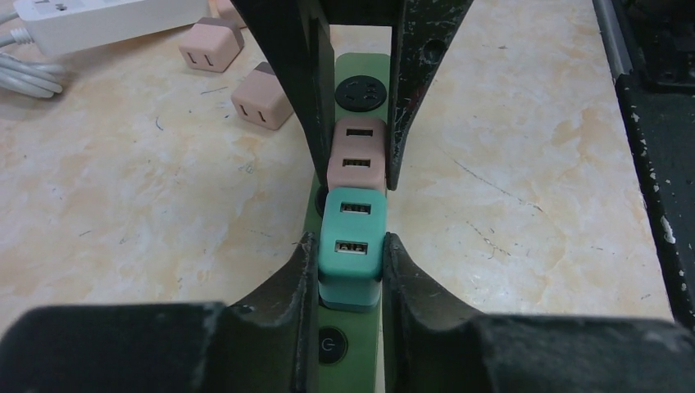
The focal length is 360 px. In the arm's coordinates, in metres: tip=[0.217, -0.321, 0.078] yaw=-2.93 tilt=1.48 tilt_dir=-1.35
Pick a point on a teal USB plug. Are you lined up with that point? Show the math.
Teal USB plug: at (353, 228)
Going straight down, the gripper lands at: (353, 242)
Error right in the image ≈ 0.002 m
Error up in the image ≈ -0.001 m
Image right, in the arm's axes = (cos(yaw), sin(yaw)) = (cos(-2.93), sin(-2.93)) = (-0.978, -0.210)
Image up, in the arm's axes = (-sin(yaw), cos(yaw)) = (0.210, -0.978)
Move = error right × image right + error up × image up = 0.002 × (-0.978, -0.210) + (-0.001) × (0.210, -0.978) = (-0.002, 0.001) m
New position = tip + move = (0.217, -0.321) + (-0.002, 0.001) = (0.215, -0.320) m
Length of the move = √((-0.002)² + 0.001²) = 0.002 m
Lined up (within 0.02 m)? 0.002 < 0.02, so yes
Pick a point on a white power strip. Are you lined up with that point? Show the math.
White power strip: at (70, 24)
Going straight down, the gripper lands at: (353, 242)
Error right in the image ≈ -0.247 m
Error up in the image ≈ 0.227 m
Image right, in the arm's axes = (cos(yaw), sin(yaw)) = (cos(-2.93), sin(-2.93)) = (-0.978, -0.210)
Image up, in the arm's axes = (-sin(yaw), cos(yaw)) = (0.210, -0.978)
Move = error right × image right + error up × image up = -0.247 × (-0.978, -0.210) + 0.227 × (0.210, -0.978) = (0.289, -0.170) m
New position = tip + move = (0.217, -0.321) + (0.289, -0.170) = (0.506, -0.491) m
Length of the move = √(0.289² + (-0.170)²) = 0.335 m
Lined up (within 0.02 m)? 0.335 ≥ 0.02, so no
